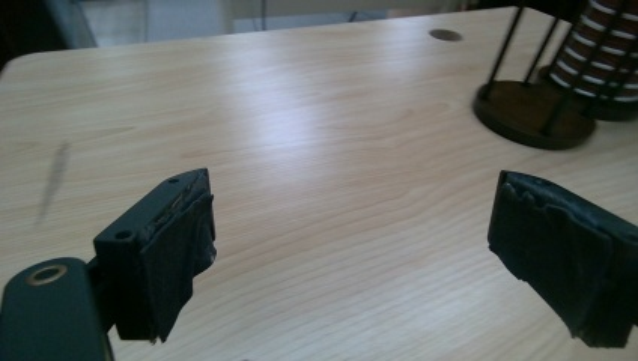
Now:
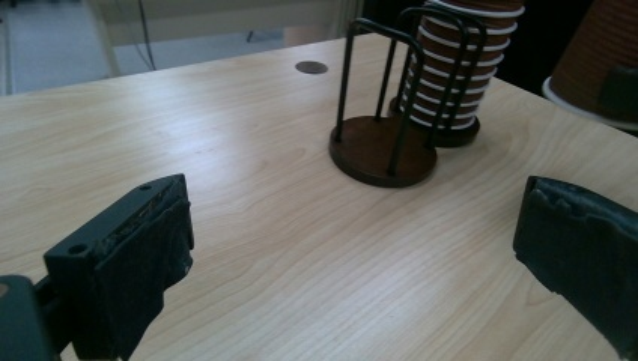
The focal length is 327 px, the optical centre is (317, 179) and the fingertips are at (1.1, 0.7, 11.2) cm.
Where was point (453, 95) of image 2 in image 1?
[631, 61]
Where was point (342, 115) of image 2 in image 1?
[494, 74]
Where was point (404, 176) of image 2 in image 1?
[560, 138]
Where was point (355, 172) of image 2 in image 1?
[505, 128]
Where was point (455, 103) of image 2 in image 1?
[630, 70]
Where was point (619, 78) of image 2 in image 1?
out of view
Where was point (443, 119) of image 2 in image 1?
[609, 88]
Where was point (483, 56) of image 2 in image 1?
out of view
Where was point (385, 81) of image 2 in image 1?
[541, 50]
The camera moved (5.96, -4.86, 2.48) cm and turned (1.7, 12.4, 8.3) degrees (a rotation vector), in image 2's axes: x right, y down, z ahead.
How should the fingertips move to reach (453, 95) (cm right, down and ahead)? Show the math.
Same point in image 1: (631, 61)
Lens distortion: small
With the camera's turn undone = (631, 61) rotated by (-1.7, -12.4, -8.3) degrees = (499, 56)
Parallax in x = 499 − 453 = 46 px
Pixels from centre = 499 − 317 = 182 px
Depth = (focal length × move right − pixels from centre × move ahead) ÷ parallax = (327 × 5.96 − 182 × 2.48) ÷ 46 = (1948.92 − 451.36) ÷ 46 = 1497.56 ÷ 46 = 32.6 cm
Right of the camera ≈ 13.7 cm
Down from the camera ≈ -8.5 cm
From the fingertips = (right, down, depth) − fingertips = (13.7, -8.5, 32.6) − (1.1, 0.7, 11.2) = (12.6, -9.2, 21.4) cm
Between the fingers? no
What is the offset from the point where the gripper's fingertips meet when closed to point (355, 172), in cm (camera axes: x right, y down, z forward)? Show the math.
Same point in image 1: (505, 128)
Lens distortion: small
With the camera's turn undone = (505, 128) rotated by (-1.7, -12.4, -8.3) degrees = (412, 123)
Parallax in x = 412 − 355 = 57 px
Pixels from centre = 412 − 317 = 95 px
Depth = (focal length × move right − pixels from centre × move ahead) ÷ parallax = (327 × 5.96 − 95 × 2.48) ÷ 57 = (1948.92 − 235.6) ÷ 57 = 1713.32 ÷ 57 = 30.1 cm
Right of the camera = (x − centre x) × depth ÷ focal length = (355 − 317) × 30.1 ÷ 327 = 3.5 cm
Down from the camera = (y − centre y) × depth ÷ focal length = (172 − 179) × 30.1 ÷ 327 = -0.6 cm
From the fingertips = (right, down, depth) − fingertips = (3.5, -0.6, 30.1) − (1.1, 0.7, 11.2) = (2.4, -1.3, 18.9) cm
Between the fingers? no
